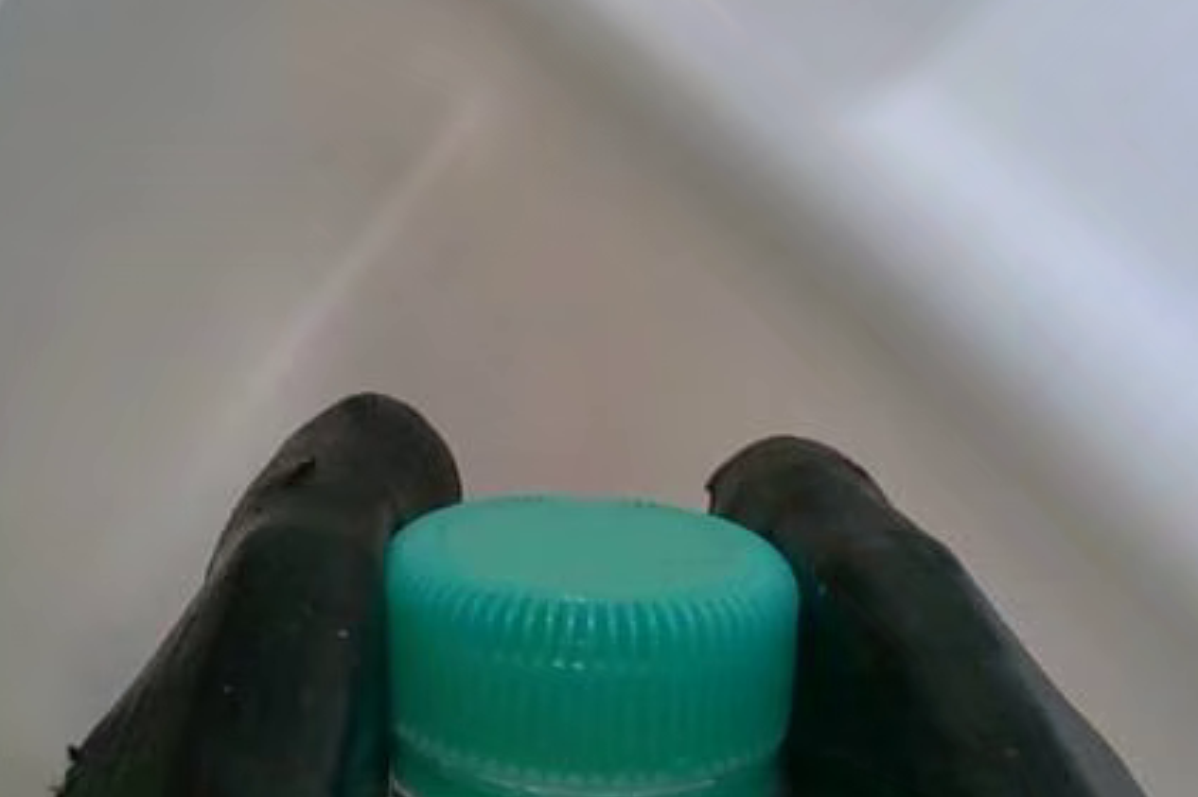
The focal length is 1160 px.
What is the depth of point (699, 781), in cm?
7.1
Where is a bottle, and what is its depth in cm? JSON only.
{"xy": [526, 588], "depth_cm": 7.1}
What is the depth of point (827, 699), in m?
0.070
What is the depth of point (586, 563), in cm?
7.5
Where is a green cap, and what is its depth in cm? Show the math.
Location: (591, 650)
Edge pixels: (393, 669), (787, 690)
Size in pixels = sqrt((787 - 393)**2 + (690 - 669)**2) = 395 px
Physical size ~ 2.5 cm
Depth = focal length * physical size / size in pixels = 1160 * 2.5 / 395 = 7.3 cm
